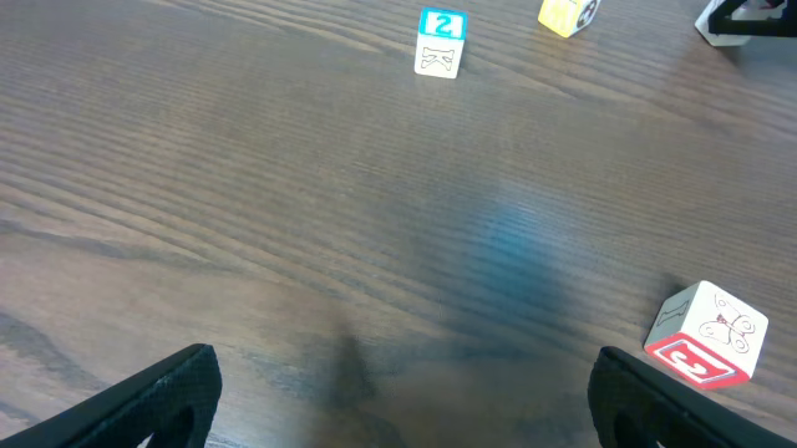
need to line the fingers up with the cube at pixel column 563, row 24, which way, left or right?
right
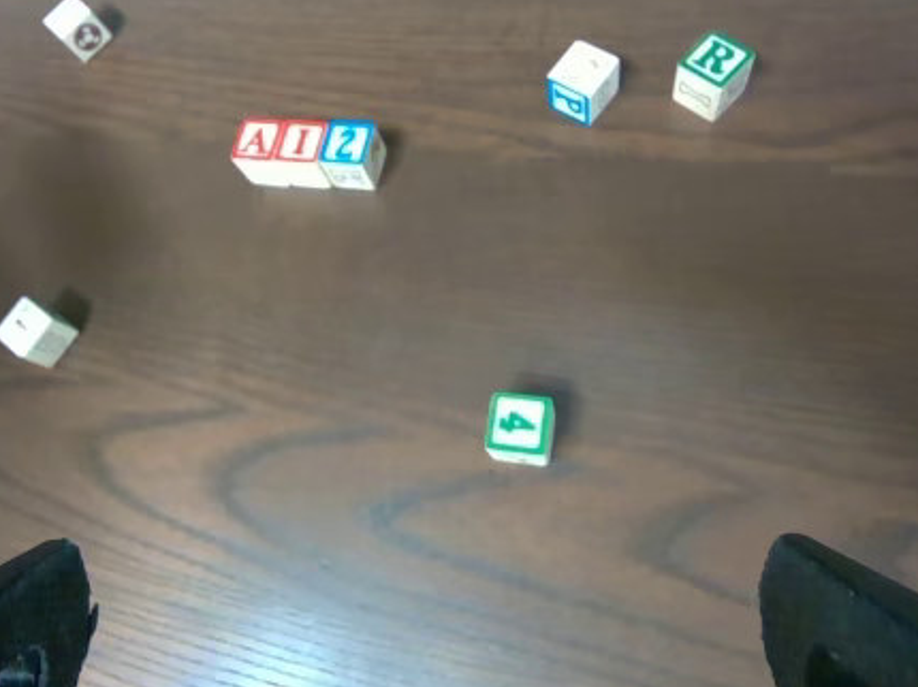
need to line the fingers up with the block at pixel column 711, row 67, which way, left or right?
right
